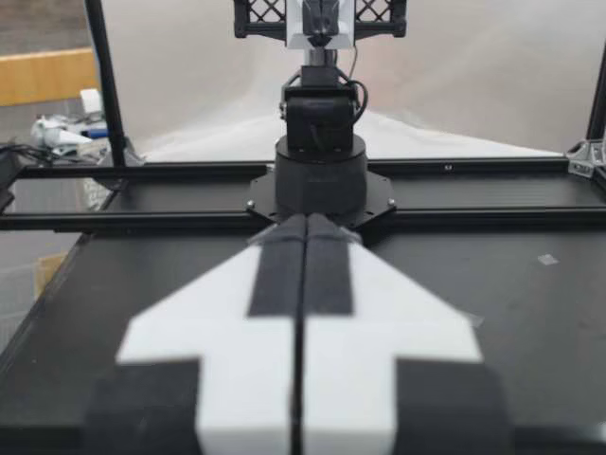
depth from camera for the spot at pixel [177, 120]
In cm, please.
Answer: ~101.5 cm
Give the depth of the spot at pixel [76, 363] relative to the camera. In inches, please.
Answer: ~22.8 in
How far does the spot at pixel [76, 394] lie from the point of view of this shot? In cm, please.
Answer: ~54.5 cm
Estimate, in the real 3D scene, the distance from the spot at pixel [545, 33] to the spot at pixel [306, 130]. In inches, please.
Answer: ~17.2 in
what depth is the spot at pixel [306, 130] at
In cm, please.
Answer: ~74.6 cm
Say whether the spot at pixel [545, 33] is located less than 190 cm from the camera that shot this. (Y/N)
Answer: Y
